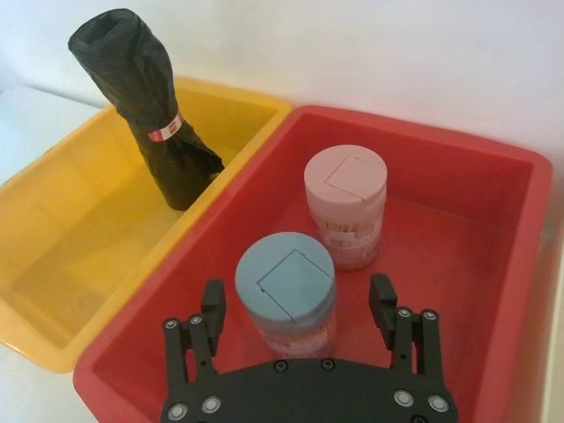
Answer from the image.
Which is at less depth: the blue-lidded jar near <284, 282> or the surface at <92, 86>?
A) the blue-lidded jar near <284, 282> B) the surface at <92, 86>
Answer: A
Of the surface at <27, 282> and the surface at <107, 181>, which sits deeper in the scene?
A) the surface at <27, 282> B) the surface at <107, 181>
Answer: B
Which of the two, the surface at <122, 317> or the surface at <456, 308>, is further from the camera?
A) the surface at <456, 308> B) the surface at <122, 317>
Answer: A
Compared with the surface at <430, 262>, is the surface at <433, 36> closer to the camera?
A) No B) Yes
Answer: B
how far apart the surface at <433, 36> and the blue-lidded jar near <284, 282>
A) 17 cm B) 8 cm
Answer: A
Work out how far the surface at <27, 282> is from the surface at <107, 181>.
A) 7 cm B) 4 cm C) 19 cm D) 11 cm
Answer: D
